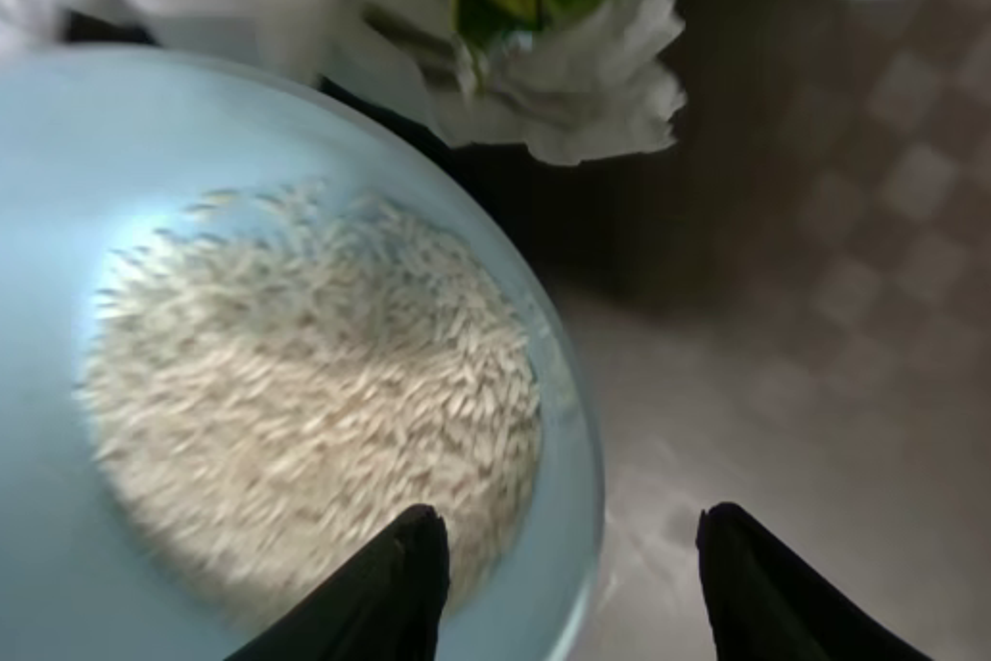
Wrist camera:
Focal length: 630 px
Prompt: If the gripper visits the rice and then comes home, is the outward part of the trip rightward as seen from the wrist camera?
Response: No.

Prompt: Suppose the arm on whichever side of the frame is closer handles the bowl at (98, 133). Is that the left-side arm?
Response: Yes.

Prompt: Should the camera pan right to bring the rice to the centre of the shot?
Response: No.

